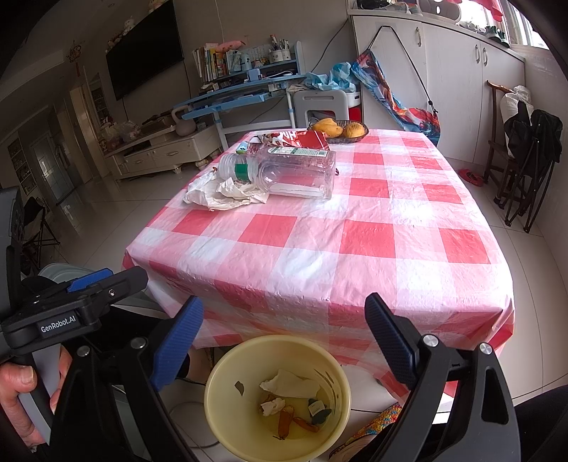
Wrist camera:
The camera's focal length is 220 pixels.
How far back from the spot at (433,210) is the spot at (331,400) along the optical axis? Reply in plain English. The difference in camera distance, the spot at (331,400) minus the spot at (433,210), is 15.0 centimeters.
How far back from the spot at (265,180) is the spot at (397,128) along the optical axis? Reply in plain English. The difference in camera distance, the spot at (397,128) minus the spot at (265,180), is 75.3 centimeters.
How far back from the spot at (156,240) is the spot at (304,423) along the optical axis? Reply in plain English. The difference in camera distance, the spot at (304,423) minus the spot at (156,240), is 10.0 centimeters.
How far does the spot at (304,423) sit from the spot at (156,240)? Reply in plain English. The direct distance between the spot at (156,240) and the spot at (304,423) works out to 49.3 centimeters.
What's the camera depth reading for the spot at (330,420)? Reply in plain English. The spot at (330,420) is at a depth of 32.7 centimeters.
